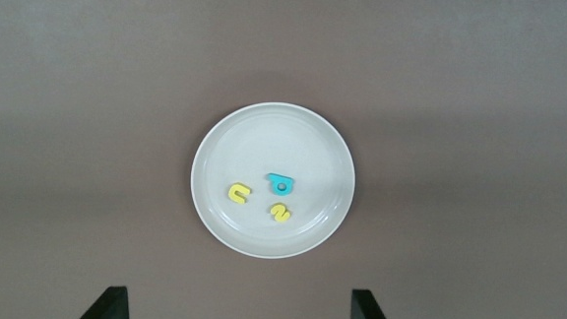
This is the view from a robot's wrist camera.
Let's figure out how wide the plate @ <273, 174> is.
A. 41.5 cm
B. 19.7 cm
B

